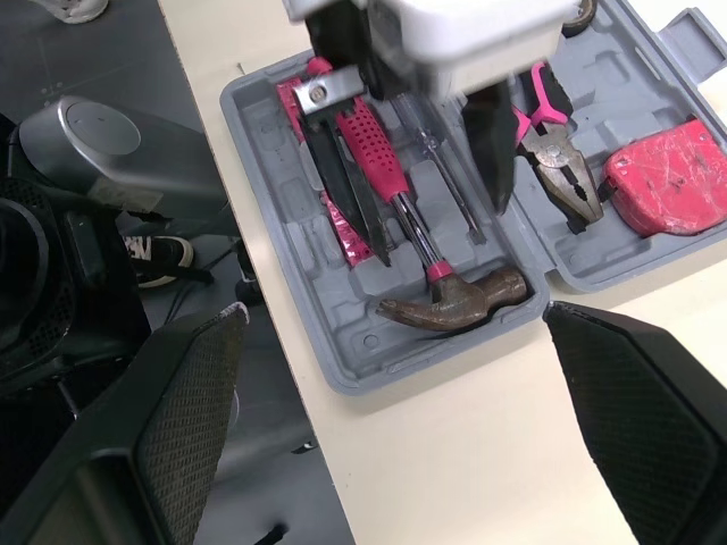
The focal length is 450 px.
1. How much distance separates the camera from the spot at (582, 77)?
Maybe 0.258m.
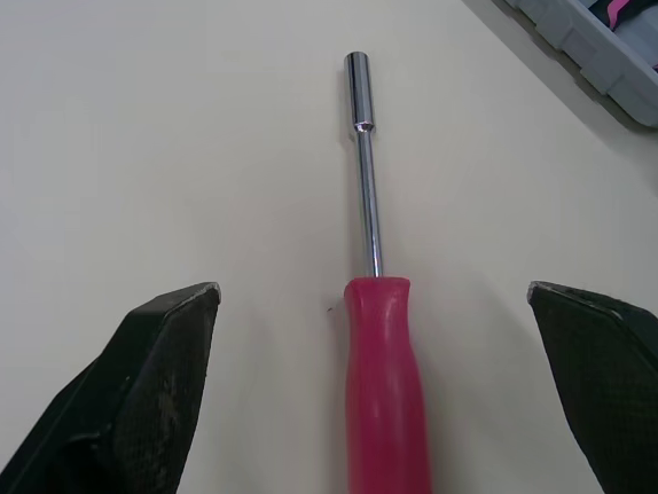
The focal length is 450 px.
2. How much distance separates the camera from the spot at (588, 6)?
Maybe 0.176m.
